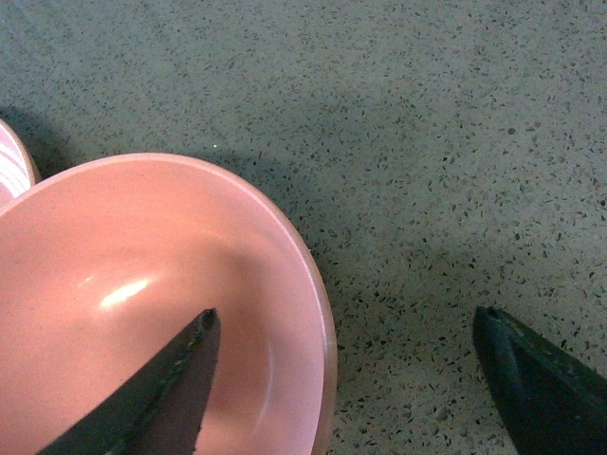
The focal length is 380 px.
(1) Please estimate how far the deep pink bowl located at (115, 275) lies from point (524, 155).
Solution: My estimate is 18 centimeters.
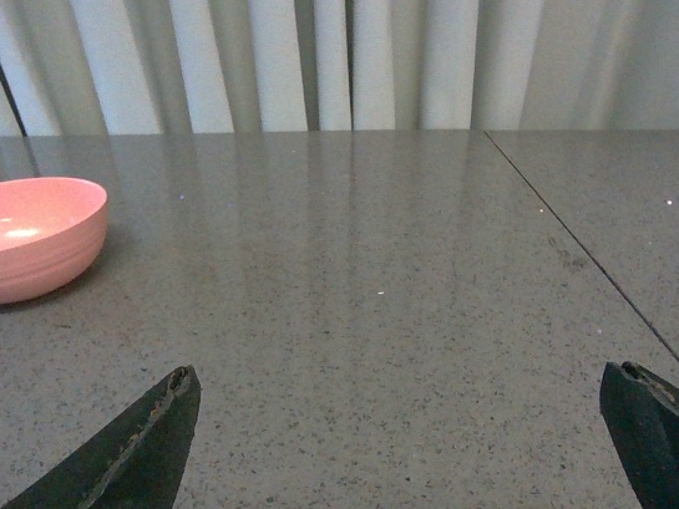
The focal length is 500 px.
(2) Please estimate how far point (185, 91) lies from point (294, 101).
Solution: My estimate is 16 centimeters.
